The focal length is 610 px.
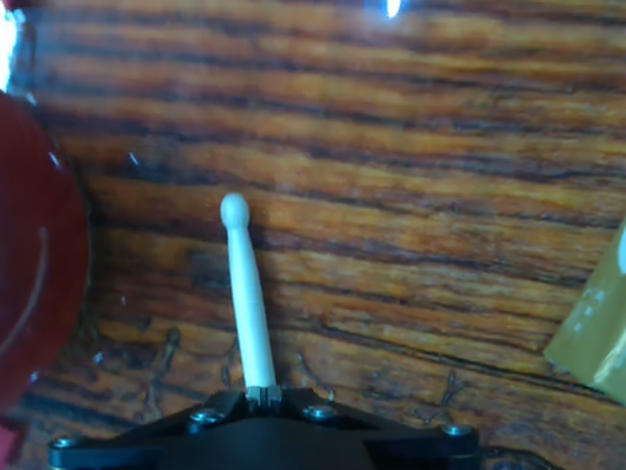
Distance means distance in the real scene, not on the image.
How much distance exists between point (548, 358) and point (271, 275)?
0.433ft

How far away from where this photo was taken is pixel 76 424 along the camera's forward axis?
315 mm

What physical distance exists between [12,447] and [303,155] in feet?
0.715

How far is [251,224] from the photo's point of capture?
30.4 cm

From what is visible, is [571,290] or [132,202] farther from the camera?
[132,202]

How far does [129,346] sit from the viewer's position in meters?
0.312

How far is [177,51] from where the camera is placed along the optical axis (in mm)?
306

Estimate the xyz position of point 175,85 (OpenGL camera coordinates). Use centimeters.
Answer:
(-7.0, 7.6, -30.6)

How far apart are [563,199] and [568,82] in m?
0.053

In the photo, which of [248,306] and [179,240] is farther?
[179,240]

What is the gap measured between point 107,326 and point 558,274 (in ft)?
0.733

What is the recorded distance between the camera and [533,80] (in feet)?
0.946

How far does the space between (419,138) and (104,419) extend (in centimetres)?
21.5

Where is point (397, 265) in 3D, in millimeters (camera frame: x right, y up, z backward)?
(41, -15, -297)

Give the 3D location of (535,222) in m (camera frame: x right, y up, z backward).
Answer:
(0.102, 0.006, -0.290)

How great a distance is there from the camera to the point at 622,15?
28.4 cm

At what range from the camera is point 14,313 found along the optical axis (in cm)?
23.9

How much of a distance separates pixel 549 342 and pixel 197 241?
17.5 cm

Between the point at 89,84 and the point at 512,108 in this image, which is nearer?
the point at 512,108

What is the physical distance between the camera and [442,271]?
0.966 feet

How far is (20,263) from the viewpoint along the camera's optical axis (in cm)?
23.8
